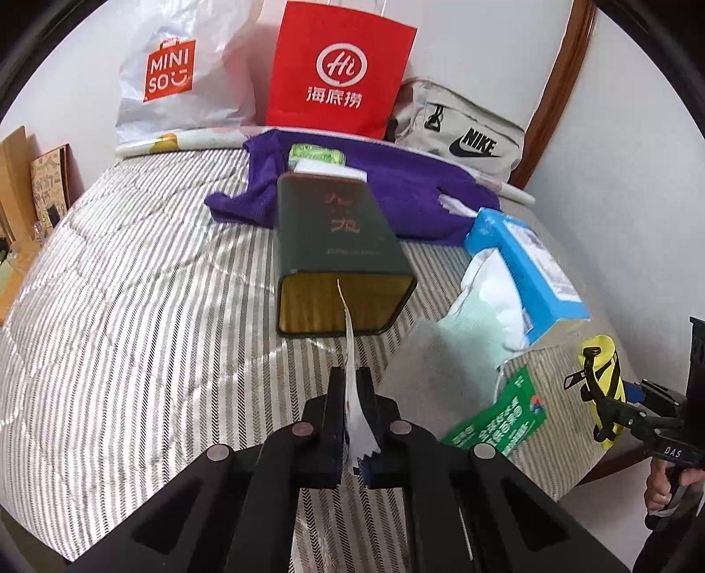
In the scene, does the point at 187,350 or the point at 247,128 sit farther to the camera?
the point at 247,128

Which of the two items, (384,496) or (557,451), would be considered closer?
(384,496)

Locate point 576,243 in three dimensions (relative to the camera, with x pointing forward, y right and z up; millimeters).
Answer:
(517, 609, 167)

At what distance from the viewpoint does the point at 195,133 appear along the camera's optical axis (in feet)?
0.993

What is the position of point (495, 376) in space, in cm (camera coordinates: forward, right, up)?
(19.0, 11.9, -5.7)

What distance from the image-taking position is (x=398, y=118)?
0.433 m

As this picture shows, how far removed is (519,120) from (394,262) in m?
0.800

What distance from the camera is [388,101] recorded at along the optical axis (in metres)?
0.385

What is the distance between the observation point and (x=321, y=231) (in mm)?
153

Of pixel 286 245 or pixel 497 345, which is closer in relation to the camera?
pixel 286 245

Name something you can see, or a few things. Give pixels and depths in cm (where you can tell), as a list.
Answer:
- thin white packet (348, 335)
- grey cloth (432, 366): 17.6 cm
- purple towel (397, 194): 34.1 cm
- dark green tin (339, 247): 14.7 cm
- green snack packet (502, 414): 16.7 cm

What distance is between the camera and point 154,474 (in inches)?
3.89

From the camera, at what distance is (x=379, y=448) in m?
0.066

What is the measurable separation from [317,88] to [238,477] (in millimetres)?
507

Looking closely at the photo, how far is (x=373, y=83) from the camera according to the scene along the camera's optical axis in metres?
0.351

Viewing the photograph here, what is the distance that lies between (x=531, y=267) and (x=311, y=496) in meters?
0.257

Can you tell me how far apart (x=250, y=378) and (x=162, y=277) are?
11.5cm

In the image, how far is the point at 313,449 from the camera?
0.067 m
